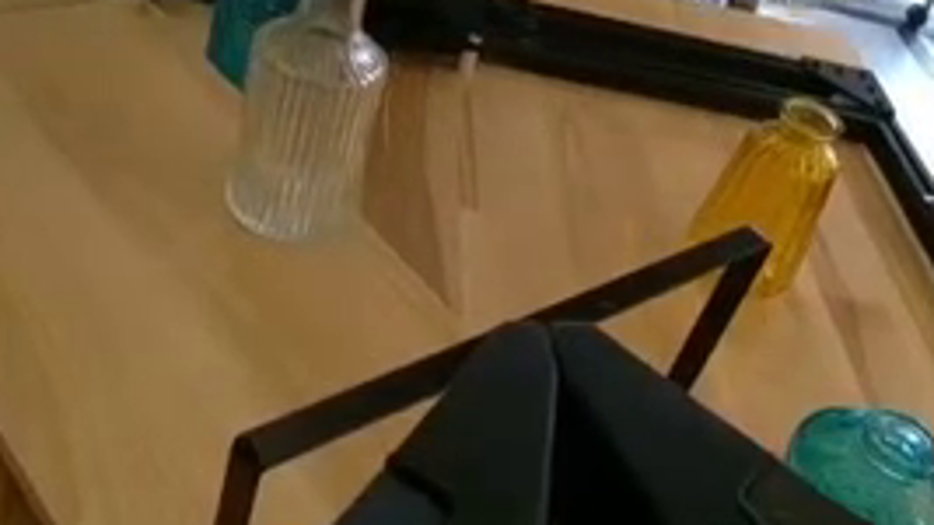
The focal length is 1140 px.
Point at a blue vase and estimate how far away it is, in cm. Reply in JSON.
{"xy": [865, 456], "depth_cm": 43.6}
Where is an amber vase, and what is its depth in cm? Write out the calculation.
Position in the image: (771, 190)
Endpoints: (728, 162), (820, 220)
Span in pixels = √((820 - 728)² + (220 - 162)²) = 109 px
Actual span ≈ 5.9 cm
Depth = focal length · actual span / span in pixels = 1140 · 5.9 / 109 = 61.7 cm
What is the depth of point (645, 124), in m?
0.787
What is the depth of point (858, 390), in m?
0.616
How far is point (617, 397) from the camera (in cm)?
8.6
